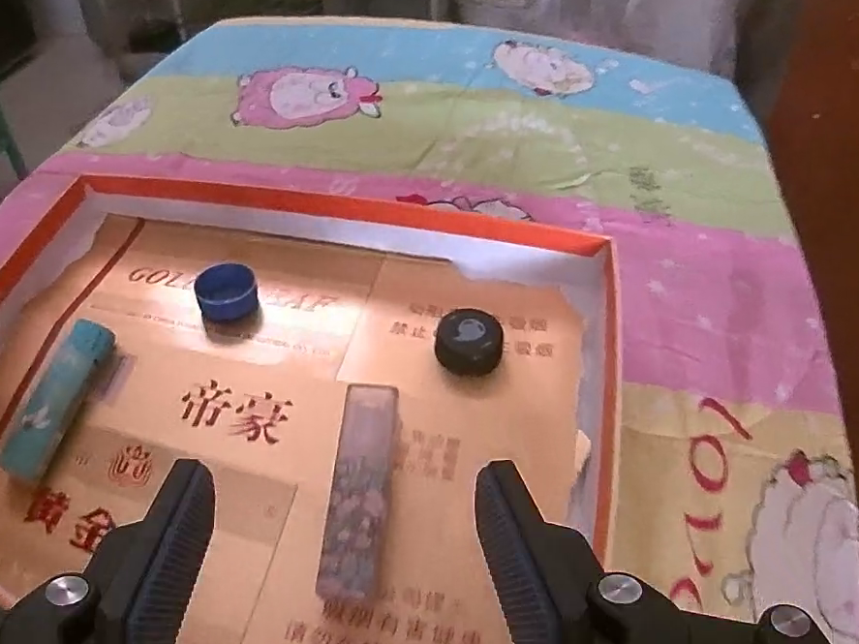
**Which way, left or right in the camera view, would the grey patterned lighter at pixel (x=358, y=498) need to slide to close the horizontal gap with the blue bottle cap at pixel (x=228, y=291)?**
left

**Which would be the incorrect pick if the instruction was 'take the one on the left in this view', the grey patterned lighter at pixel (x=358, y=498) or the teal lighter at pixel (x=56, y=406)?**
the grey patterned lighter

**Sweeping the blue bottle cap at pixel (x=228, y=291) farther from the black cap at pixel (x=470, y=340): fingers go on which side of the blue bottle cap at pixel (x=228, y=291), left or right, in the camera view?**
right

